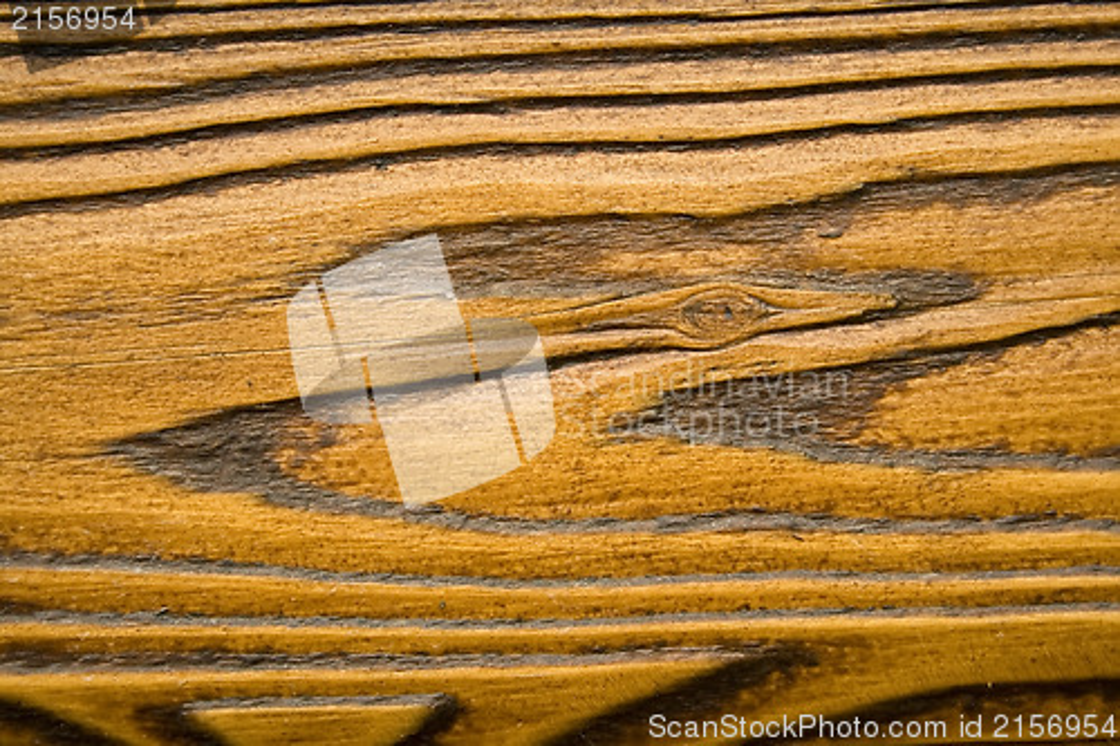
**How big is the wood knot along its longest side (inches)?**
About 0.5 inches.

